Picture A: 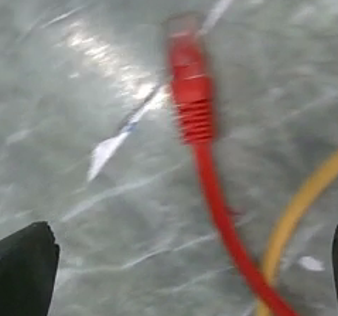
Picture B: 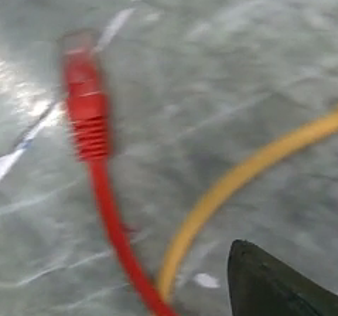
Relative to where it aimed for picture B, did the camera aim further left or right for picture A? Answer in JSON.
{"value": "left"}
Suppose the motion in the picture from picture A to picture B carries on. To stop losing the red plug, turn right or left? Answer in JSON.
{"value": "left"}
